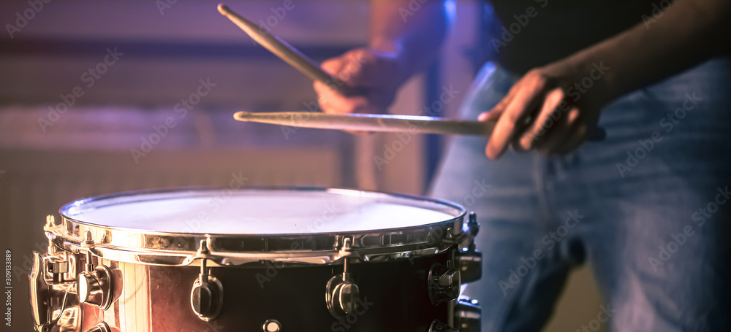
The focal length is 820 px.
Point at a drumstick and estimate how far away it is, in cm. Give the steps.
Location: (382, 123)
Edge pixels: (236, 114), (604, 135)
Span in the image = sqrt((604 - 236)^2 + (135 - 114)^2) = 369 px
Physical span ≈ 33.3 cm
Distance = focal length * physical span / span in the image = 820 * 33.3 / 369 = 74.0 cm
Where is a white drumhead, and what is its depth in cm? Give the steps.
Location: (259, 212)
Edge pixels: (61, 212), (458, 212)
Span in the image = 458 - 61 = 397 px
Physical span ≈ 39.5 cm
Distance = focal length * physical span / span in the image = 820 * 39.5 / 397 = 81.6 cm
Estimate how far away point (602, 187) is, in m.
0.943
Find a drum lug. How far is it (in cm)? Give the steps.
Location: (206, 290)
Edge pixels: (202, 240), (208, 321)
Span in the image = sqrt((208 - 202)^2 + (321 - 240)^2) = 81 px
Physical span ≈ 6.2 cm
Distance = focal length * physical span / span in the image = 820 * 6.2 / 81 = 62.8 cm
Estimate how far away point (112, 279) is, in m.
0.661
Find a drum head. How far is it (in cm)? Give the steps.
Location: (256, 226)
Edge pixels: (45, 229), (460, 223)
Span in the image = sqrt((460 - 45)^2 + (229 - 223)^2) = 415 px
Physical span ≈ 37.4 cm
Distance = focal length * physical span / span in the image = 820 * 37.4 / 415 = 73.9 cm
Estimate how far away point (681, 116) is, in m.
0.902
